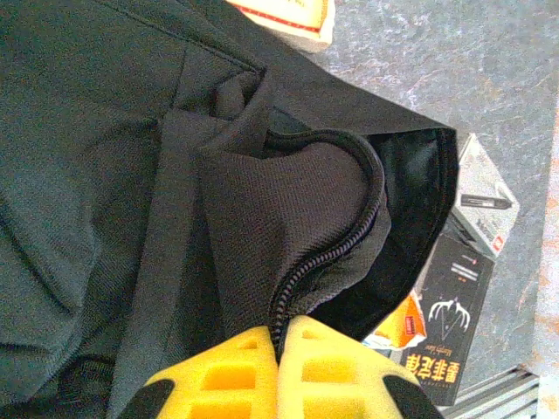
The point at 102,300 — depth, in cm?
19.3
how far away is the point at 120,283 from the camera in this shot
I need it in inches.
7.8
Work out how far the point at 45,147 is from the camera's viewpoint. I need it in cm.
18.9
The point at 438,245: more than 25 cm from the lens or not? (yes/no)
Yes
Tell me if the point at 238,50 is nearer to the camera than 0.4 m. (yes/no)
Yes
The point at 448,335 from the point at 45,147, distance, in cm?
47.9
